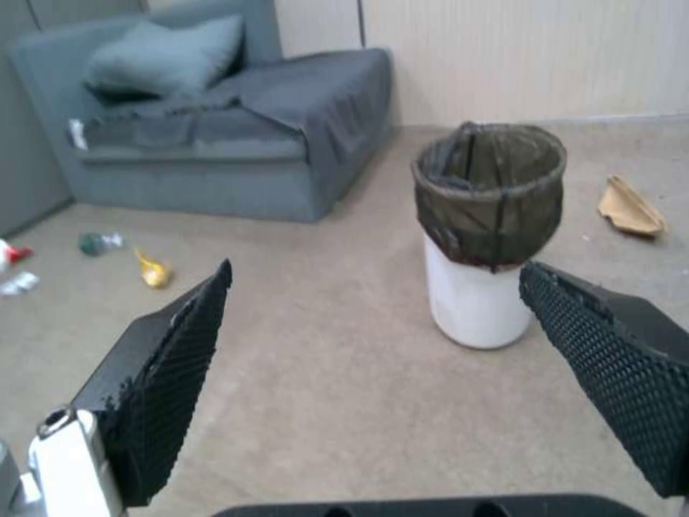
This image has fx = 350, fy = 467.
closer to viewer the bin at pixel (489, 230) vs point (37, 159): bin at pixel (489, 230)
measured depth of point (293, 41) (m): 1.7
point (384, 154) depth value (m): 1.5
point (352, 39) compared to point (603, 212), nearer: point (603, 212)
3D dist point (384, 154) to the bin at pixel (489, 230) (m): 1.0
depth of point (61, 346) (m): 0.9
